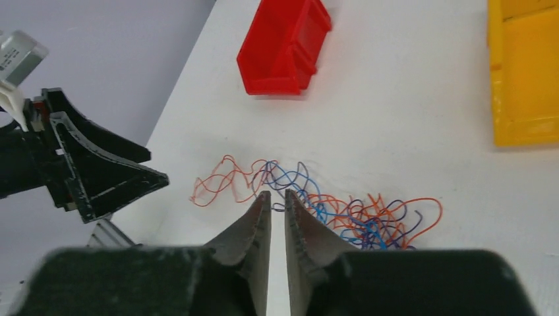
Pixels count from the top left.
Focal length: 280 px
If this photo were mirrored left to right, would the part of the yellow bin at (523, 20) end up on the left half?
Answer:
Yes
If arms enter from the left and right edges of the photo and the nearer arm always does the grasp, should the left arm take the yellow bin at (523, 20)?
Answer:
No
